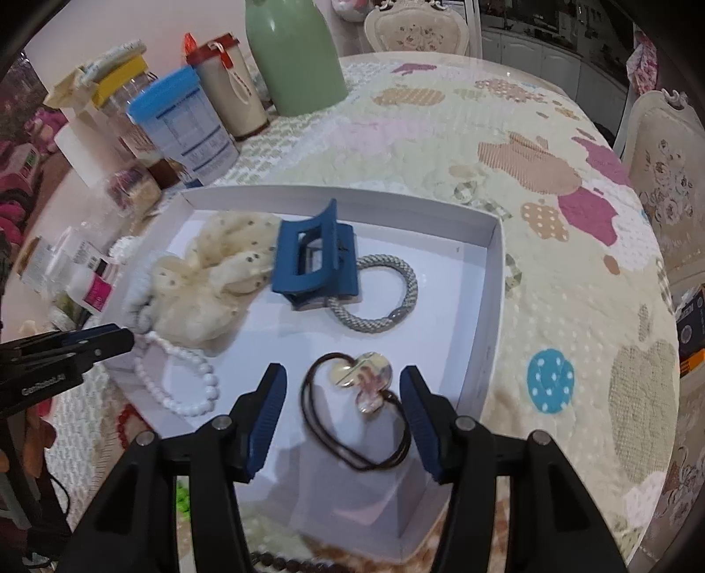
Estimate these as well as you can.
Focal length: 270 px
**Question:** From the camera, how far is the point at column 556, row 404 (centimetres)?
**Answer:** 11.7 cm.

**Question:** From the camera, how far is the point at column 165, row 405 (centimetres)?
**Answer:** 17.1 cm.

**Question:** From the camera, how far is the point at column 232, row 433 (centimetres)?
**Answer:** 7.0 cm.

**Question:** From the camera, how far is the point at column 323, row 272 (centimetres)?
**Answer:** 15.7 cm.

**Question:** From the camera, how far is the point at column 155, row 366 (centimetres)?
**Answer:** 19.6 cm.

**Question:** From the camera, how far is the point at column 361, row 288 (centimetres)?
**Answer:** 18.2 cm.

